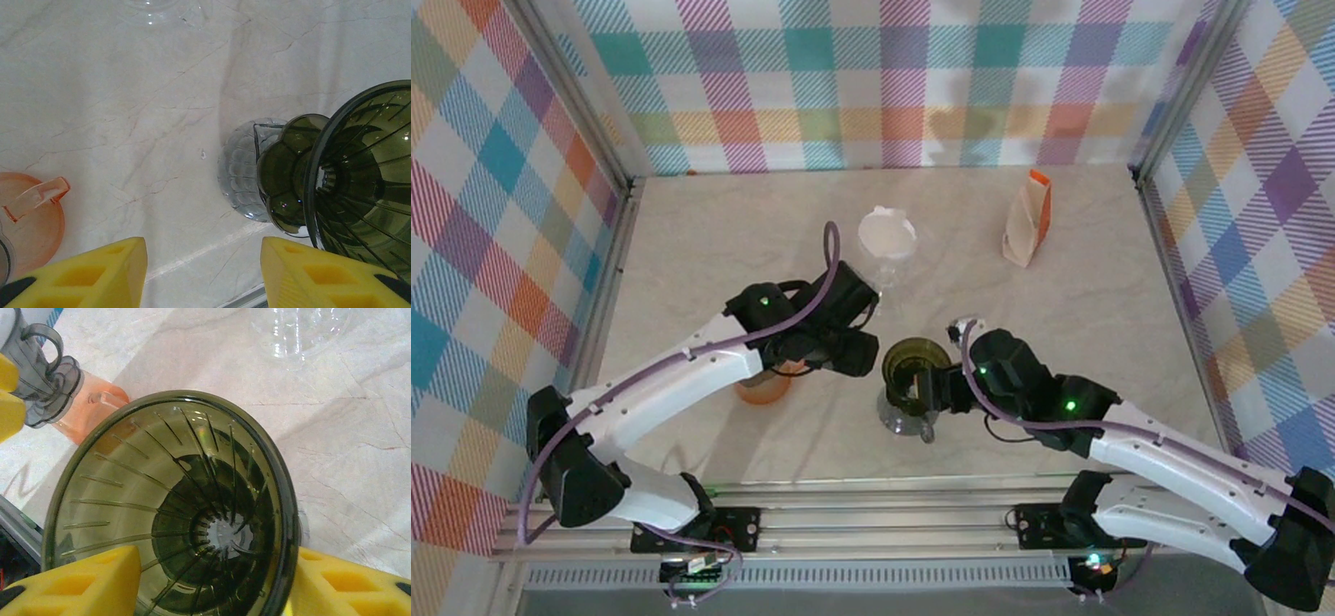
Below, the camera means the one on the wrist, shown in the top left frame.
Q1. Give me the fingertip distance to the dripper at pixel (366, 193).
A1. 13.0 cm

